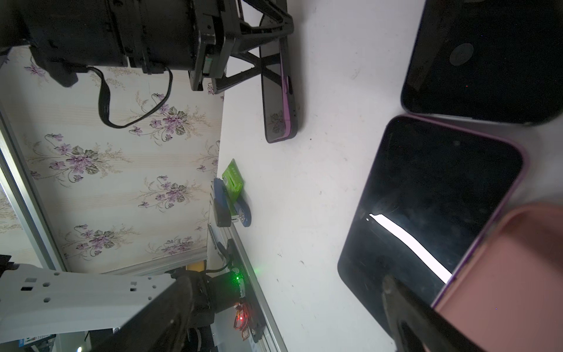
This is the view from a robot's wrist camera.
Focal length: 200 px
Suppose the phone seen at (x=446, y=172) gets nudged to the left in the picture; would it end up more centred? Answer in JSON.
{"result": "yes"}
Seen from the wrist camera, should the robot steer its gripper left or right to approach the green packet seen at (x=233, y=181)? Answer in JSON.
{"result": "left"}
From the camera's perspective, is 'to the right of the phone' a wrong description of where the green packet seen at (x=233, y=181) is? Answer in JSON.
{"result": "yes"}
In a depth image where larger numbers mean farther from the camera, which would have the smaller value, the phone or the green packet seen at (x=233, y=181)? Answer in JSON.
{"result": "the phone"}
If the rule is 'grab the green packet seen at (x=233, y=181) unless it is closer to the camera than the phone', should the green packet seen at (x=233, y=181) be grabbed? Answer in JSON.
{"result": "yes"}
